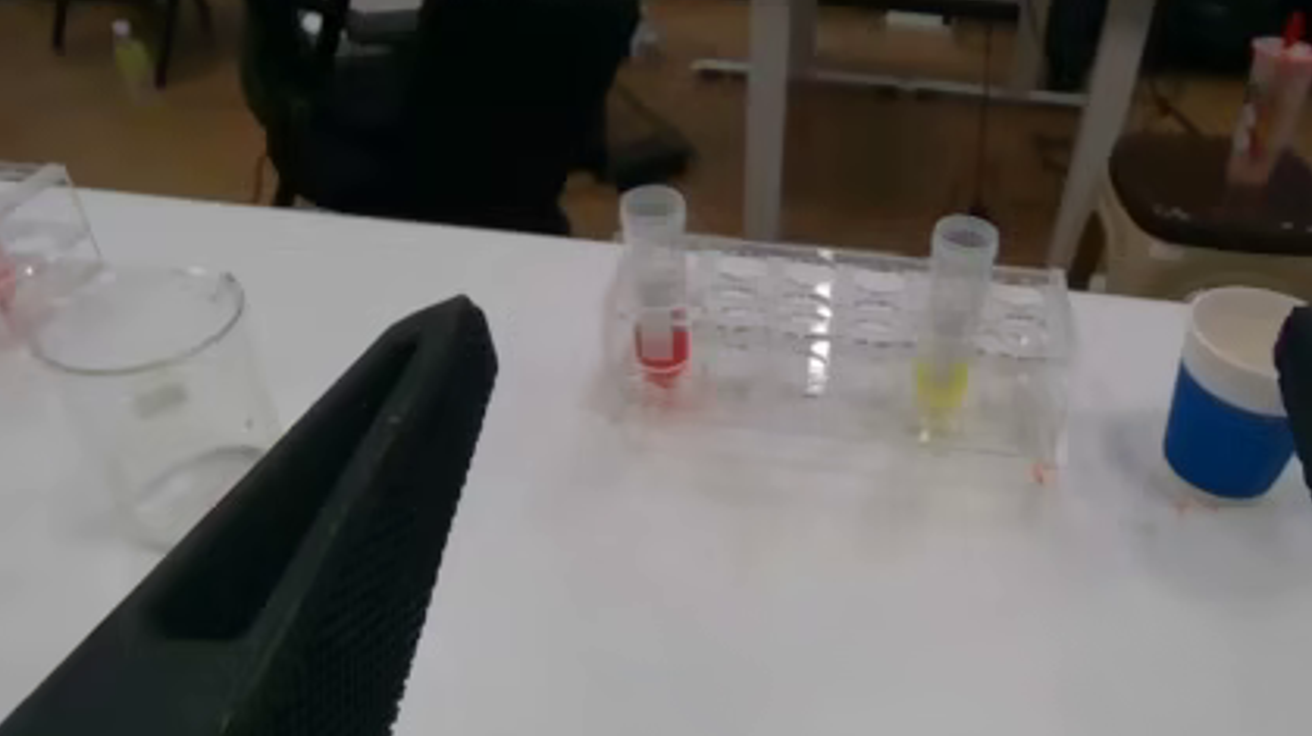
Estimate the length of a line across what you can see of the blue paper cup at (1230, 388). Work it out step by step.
True size: about 10.4 cm
Edges: (1226, 496), (1235, 289)
Apparent size = sqrt((1235 - 1226)^2 + (496 - 289)^2) = 207 px
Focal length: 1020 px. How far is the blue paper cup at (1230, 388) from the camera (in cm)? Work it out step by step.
Distance = focal length * true size / apparent size = 1020 * 10.4 / 207 = 51.2 cm
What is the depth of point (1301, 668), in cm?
44.1
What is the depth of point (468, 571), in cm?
45.8
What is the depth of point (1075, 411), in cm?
57.0
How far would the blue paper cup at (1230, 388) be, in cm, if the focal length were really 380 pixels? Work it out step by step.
Distance = focal length * true size / apparent size = 380 * 10.4 / 207 = 19.1 cm
